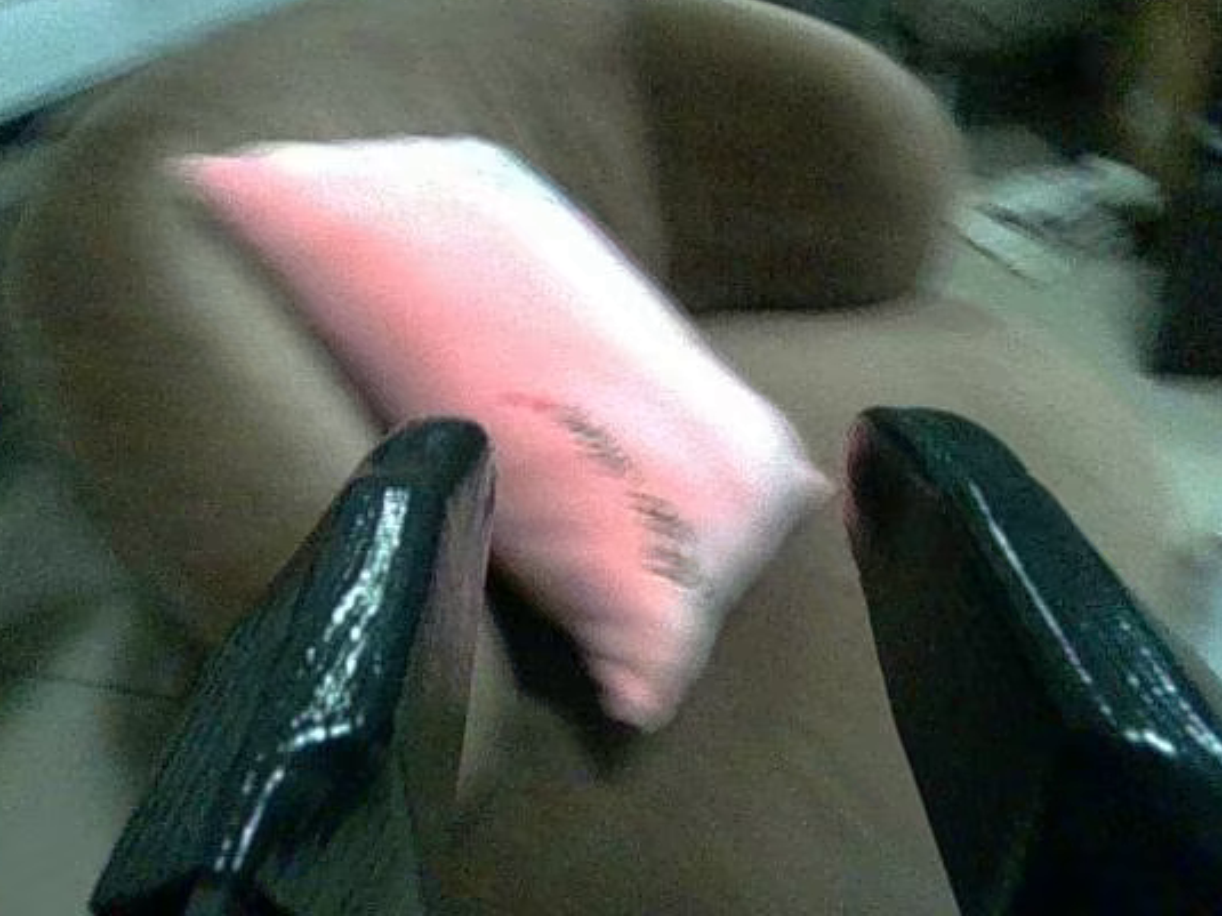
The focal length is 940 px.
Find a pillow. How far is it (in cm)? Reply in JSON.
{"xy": [499, 368], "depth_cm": 50.2}
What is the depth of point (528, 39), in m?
0.83
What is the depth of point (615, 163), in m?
0.85
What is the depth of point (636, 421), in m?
0.52
